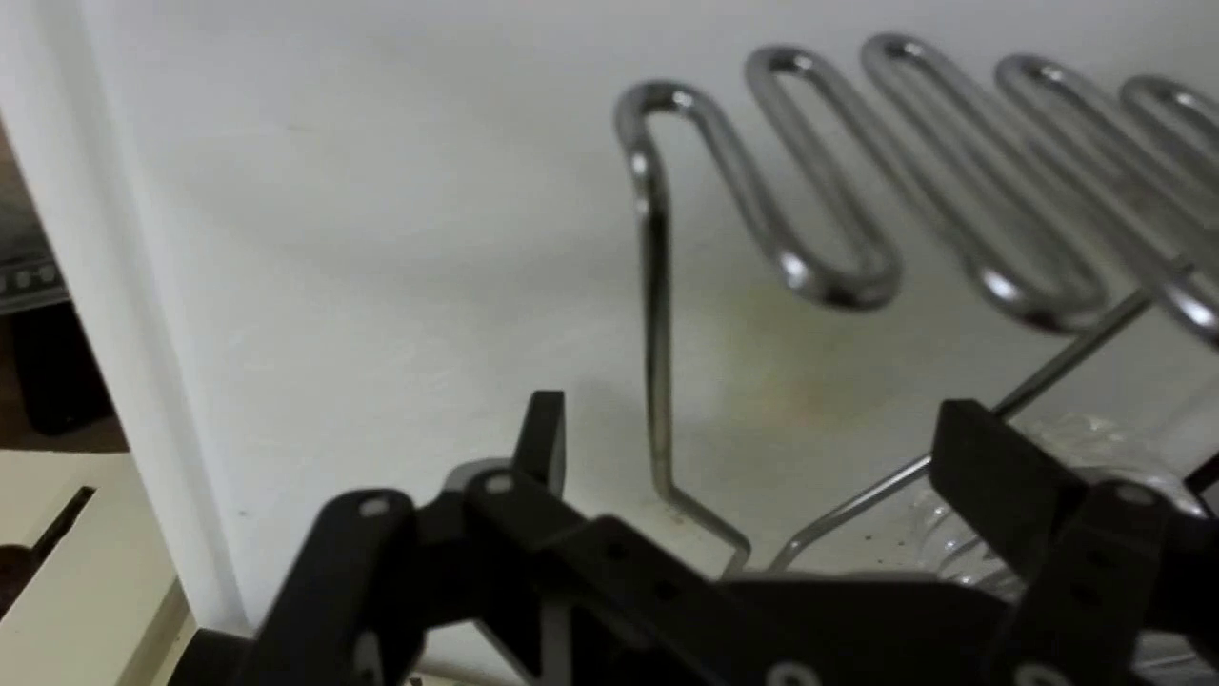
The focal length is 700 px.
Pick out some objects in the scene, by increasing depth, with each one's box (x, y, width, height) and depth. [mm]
1. metal wire rack: [614, 33, 605, 542], 137 mm
2. clear glass: [913, 414, 303, 270], 178 mm

